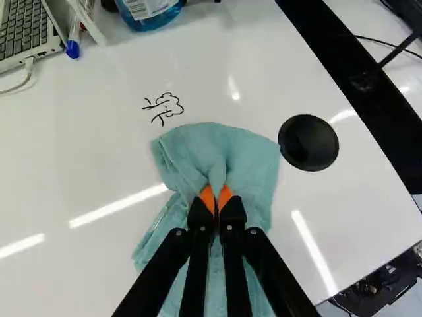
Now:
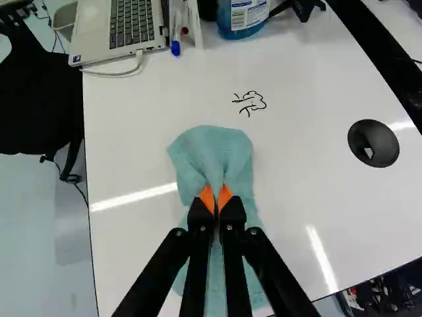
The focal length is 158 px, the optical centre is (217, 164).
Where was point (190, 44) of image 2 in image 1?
[91, 42]
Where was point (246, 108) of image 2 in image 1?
[159, 115]
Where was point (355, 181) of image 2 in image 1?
[287, 191]
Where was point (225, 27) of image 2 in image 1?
[128, 17]
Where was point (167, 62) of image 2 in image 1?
[65, 67]
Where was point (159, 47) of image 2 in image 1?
[53, 50]
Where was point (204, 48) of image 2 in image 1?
[108, 45]
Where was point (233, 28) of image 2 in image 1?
[135, 18]
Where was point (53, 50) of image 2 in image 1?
out of view
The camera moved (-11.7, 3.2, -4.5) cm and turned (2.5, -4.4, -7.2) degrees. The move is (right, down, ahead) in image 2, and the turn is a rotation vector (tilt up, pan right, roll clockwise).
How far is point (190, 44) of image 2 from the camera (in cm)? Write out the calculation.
In image 1: (91, 42)
Lens distortion: small
Corrected for the turn = (91, 42) rotated by (-2.5, 4.4, 7.2) degrees = (127, 46)
Disparity in x = 127 - 190 = -63 px
Pixels from centre = 127 - 217 = -90 px
Depth = (focal length * move right - pixels from centre * move ahead) / disparity = (158 * (-11.7) - (-90) * (-4.5)) / (-63) = (-1848.6 - 405) / (-63) = -2253.6 / (-63) = 35.8 cm
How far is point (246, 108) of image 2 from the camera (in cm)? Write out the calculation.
In image 1: (159, 115)
Lens distortion: small
Corrected for the turn = (159, 115) rotated by (-2.5, 4.4, 7.2) degrees = (179, 118)
Disparity in x = 179 - 246 = -67 px
Pixels from centre = 179 - 217 = -38 px
Depth = (focal length * move right - pixels from centre * move ahead) / disparity = (158 * (-11.7) - (-38) * (-4.5)) / (-67) = (-1848.6 - 171) / (-67) = -2019.6 / (-67) = 30.1 cm
